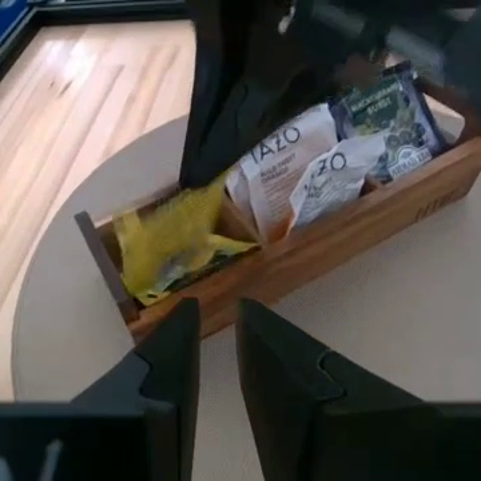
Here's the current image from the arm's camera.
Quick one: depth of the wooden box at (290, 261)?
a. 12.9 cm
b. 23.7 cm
b
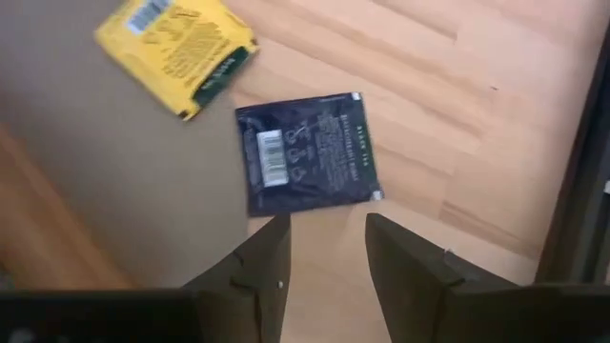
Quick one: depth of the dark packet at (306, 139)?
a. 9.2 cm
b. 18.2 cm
b
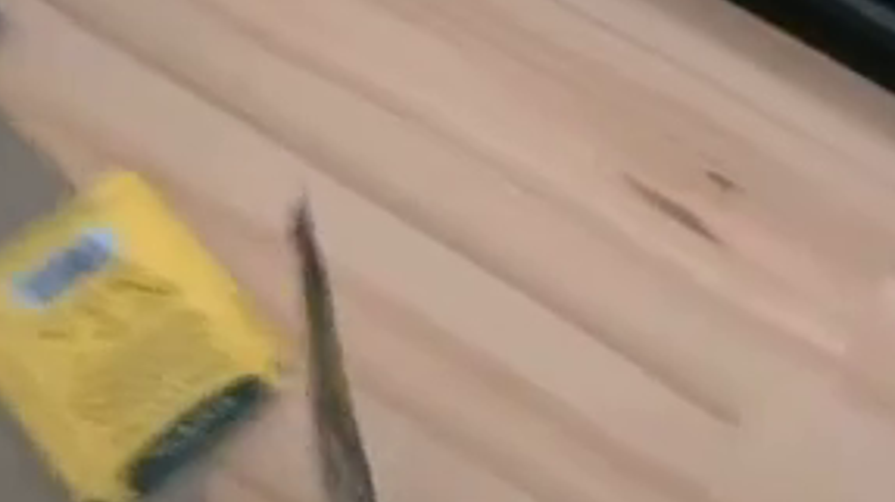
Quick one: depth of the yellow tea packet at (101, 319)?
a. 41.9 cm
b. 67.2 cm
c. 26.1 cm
c
